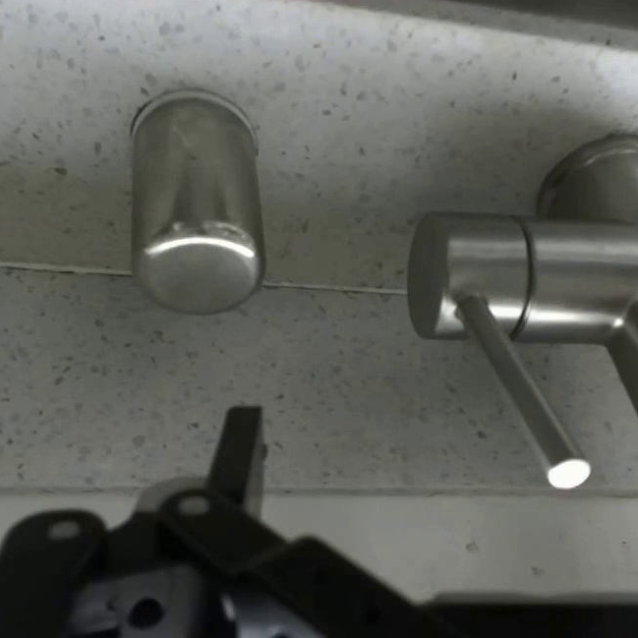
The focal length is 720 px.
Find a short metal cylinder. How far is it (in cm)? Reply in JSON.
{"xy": [199, 210], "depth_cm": 21.9}
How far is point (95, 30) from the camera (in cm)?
23.0
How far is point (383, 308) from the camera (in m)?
0.330
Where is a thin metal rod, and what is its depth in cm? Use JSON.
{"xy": [518, 386], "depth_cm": 19.6}
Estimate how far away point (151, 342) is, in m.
0.290
